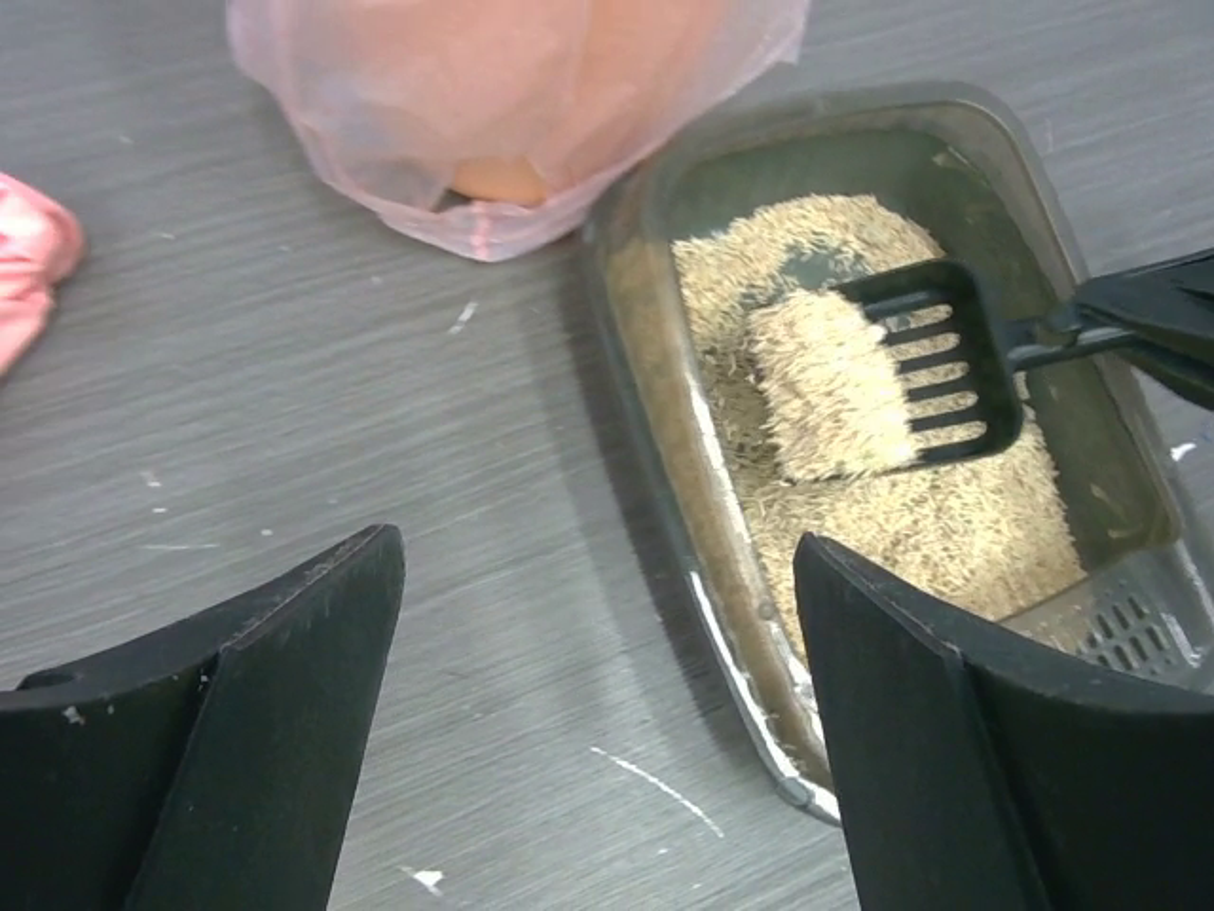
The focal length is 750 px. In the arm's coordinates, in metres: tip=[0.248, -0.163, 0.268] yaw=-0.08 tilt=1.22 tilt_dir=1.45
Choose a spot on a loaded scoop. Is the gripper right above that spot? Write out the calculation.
Loaded scoop: pixel (949, 363)
Going straight down, the gripper lands at: (543, 648)
Error right in the picture ≈ 0.181 m
Error up in the picture ≈ 0.125 m
Picture right, in the arm's axes = (cos(yaw), sin(yaw)) = (cos(-0.08), sin(-0.08)) = (0.997, -0.080)
Picture up, in the arm's axes = (-sin(yaw), cos(yaw)) = (0.080, 0.997)
Move = error right · picture right + error up · picture up = 0.181 · (0.997, -0.080) + 0.125 · (0.080, 0.997) = (0.190, 0.110) m
New position = tip + move = (0.248, -0.163) + (0.190, 0.110) = (0.438, -0.053) m
Length of the move = √(0.190² + 0.110²) = 0.220 m
Lined up (within 0.02 m)? 0.220 ≥ 0.02, so no
